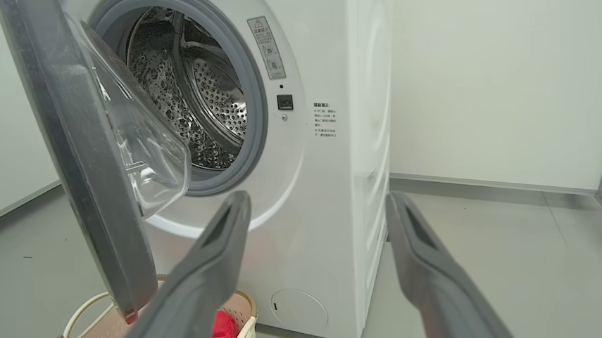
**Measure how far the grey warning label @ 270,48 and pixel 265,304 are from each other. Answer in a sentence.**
A straight line from the grey warning label @ 270,48 to pixel 265,304 would be 43.1 cm long.

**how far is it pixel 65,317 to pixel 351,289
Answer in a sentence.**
The actual distance between pixel 65,317 and pixel 351,289 is close to 64.7 cm.

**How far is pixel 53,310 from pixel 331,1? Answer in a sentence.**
Measured point to point, pixel 53,310 and pixel 331,1 are 86.9 cm apart.

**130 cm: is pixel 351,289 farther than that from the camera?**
no

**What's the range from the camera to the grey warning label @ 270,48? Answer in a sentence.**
The photo places the grey warning label @ 270,48 at a depth of 44.9 cm.

